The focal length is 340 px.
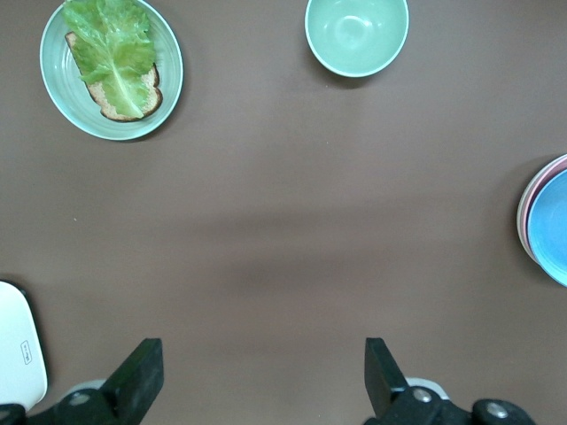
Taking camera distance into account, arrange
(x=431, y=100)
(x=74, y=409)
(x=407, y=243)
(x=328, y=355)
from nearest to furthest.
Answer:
(x=74, y=409) → (x=431, y=100) → (x=407, y=243) → (x=328, y=355)

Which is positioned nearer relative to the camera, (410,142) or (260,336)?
(410,142)

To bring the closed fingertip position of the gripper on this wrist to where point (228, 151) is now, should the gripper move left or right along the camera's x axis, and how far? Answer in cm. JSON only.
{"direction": "left", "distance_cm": 7.9}

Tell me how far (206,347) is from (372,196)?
1.246 feet

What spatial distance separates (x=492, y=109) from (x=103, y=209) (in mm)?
625

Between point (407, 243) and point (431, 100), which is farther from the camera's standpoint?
point (407, 243)

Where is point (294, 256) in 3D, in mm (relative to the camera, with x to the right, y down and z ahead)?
(13, 65, 559)

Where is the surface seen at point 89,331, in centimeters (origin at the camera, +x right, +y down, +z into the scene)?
(-33.9, 20.0, 58.9)

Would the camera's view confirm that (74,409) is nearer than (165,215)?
Yes

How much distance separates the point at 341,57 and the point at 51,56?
41.8 centimetres

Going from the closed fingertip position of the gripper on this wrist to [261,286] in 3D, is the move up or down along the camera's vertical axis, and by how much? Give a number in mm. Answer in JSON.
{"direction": "down", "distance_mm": 54}

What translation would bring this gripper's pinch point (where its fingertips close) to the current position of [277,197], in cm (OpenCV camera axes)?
(-0.3, -9.1, 37.7)

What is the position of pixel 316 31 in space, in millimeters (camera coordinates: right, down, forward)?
(42, -258, 476)

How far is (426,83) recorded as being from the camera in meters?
0.509

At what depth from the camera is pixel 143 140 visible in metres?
0.528

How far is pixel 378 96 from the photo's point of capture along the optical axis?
513 mm

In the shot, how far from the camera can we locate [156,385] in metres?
0.143

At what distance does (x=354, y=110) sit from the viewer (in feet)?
1.696

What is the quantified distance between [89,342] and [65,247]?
0.172 m

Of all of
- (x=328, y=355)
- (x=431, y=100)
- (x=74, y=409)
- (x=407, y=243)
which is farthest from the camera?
(x=328, y=355)

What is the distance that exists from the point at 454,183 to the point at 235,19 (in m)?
0.414

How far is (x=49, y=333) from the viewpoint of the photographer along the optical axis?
59.0 cm

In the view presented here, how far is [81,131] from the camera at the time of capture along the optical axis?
0.526 metres

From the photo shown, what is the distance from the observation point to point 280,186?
0.538m

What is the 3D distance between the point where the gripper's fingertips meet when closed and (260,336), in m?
0.447

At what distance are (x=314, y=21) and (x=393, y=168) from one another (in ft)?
0.791

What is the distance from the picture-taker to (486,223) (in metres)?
0.549
